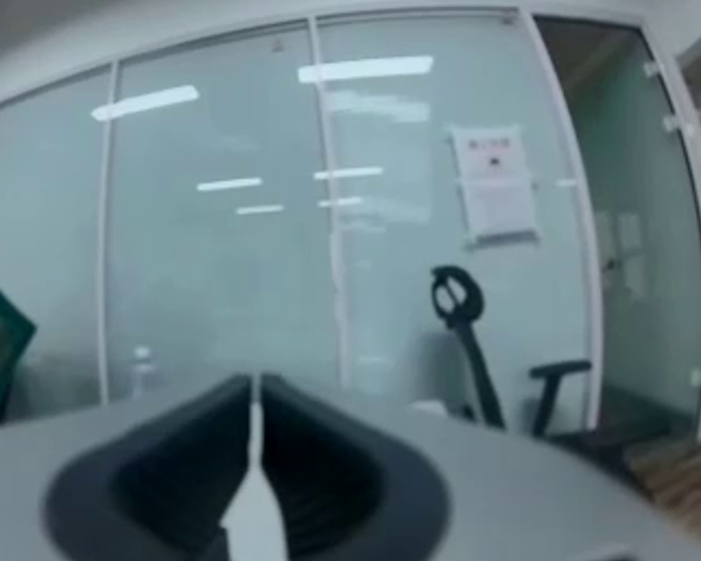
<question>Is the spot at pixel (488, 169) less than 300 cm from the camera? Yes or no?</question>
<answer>yes</answer>
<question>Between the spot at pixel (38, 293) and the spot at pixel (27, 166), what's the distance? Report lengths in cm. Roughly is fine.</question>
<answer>Looks like 77 cm.</answer>
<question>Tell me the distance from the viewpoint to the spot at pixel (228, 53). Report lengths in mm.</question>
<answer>I'd estimate 1259 mm.</answer>
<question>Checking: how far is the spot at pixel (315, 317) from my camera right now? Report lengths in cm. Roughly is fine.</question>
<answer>It's about 130 cm away.</answer>
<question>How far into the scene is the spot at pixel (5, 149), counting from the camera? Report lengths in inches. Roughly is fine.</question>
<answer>About 46 in from the camera.</answer>
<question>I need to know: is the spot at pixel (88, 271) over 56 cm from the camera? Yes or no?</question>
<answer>yes</answer>
